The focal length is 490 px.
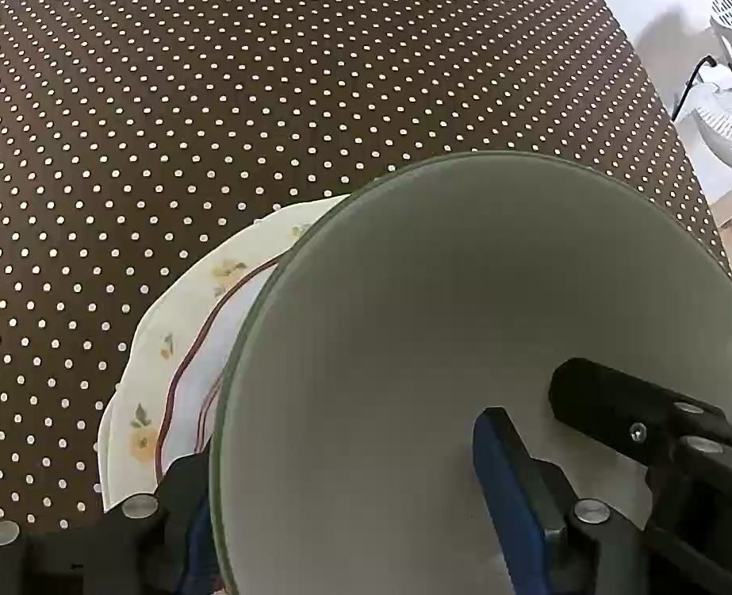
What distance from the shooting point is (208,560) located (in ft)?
0.238

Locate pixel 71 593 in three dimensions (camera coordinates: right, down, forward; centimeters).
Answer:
(-5.1, 5.2, 6.2)

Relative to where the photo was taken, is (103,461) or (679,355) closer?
(679,355)

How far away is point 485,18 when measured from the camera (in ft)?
1.000

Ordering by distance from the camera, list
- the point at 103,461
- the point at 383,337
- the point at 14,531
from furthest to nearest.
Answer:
the point at 103,461
the point at 383,337
the point at 14,531

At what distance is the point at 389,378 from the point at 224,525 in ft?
0.175

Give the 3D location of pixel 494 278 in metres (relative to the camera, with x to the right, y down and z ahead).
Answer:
(0.030, -0.004, 0.112)

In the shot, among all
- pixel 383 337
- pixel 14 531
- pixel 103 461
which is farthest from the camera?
pixel 103 461

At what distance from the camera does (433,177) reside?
0.091 m

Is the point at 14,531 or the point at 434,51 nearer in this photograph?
the point at 14,531

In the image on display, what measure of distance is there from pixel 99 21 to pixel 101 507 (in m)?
0.280

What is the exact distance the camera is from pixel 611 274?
11.0 centimetres

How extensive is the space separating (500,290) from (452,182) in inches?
1.30

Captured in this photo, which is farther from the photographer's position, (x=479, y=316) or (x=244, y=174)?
(x=244, y=174)

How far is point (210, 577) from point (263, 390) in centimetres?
3.6

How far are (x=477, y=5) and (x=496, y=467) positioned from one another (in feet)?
1.099

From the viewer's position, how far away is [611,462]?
118 millimetres

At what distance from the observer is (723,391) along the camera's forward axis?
96mm

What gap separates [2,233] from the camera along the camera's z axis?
0.186m

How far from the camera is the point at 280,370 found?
79 millimetres

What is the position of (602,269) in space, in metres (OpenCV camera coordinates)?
(0.059, -0.007, 0.111)

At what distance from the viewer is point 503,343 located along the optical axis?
119 millimetres

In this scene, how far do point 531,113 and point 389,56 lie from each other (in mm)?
95
